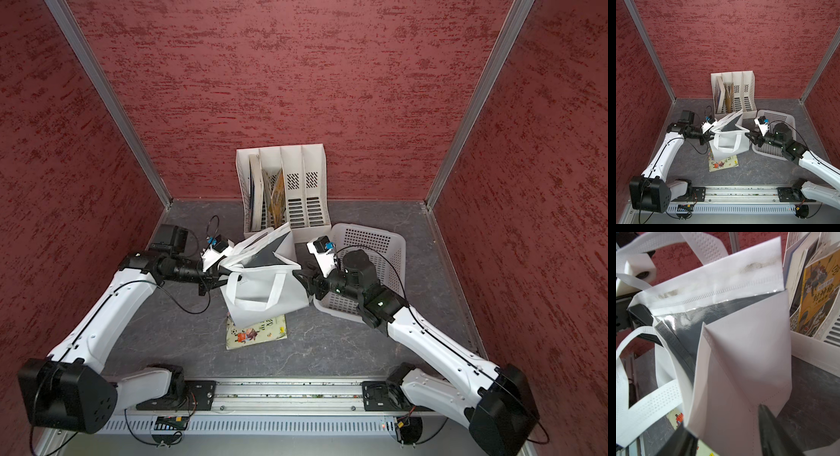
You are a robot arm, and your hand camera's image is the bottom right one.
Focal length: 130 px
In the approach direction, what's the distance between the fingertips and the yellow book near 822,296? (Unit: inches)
11.3
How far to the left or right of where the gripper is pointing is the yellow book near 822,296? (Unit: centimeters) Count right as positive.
24.7
